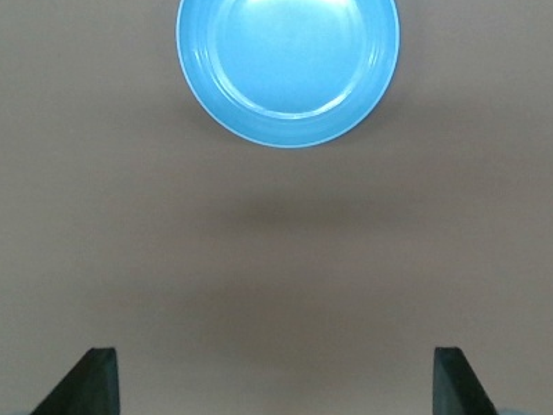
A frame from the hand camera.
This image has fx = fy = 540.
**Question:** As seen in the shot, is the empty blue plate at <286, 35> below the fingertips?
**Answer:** No.

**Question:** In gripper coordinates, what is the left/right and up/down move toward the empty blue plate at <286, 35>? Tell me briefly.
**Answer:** You'd move 13 millimetres to the left and 144 millimetres up.

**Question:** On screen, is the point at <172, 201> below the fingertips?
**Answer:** No.

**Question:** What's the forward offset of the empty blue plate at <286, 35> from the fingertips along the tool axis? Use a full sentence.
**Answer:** Along where the gripper points, the separation between its tips and the empty blue plate at <286, 35> is 341 millimetres.

